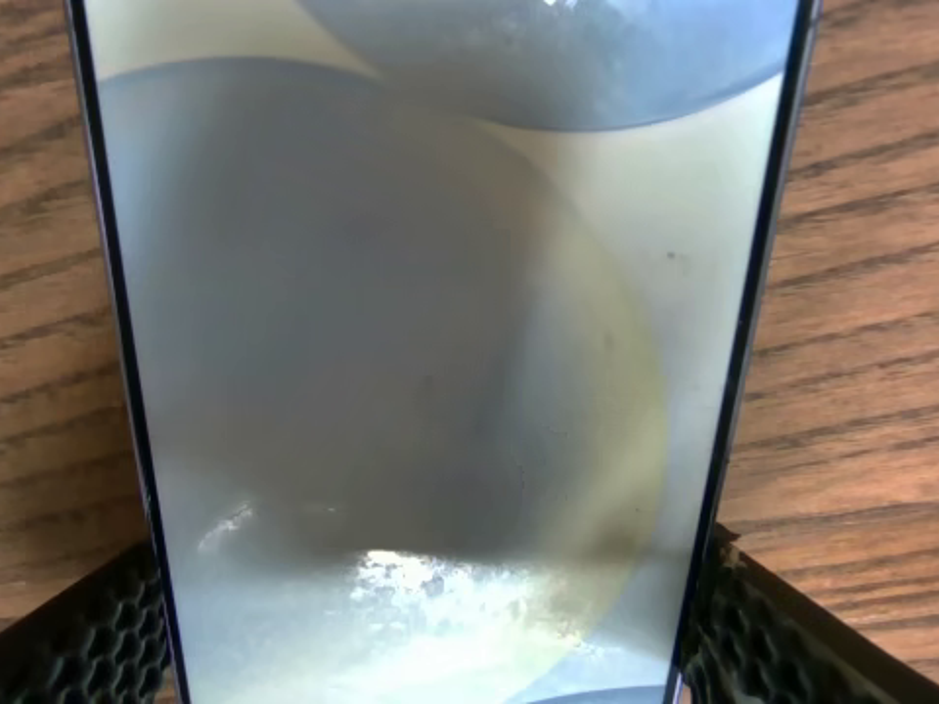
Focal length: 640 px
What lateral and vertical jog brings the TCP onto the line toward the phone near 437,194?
right: 0.5 cm, up: 5.7 cm
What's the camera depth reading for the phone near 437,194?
~6.8 cm
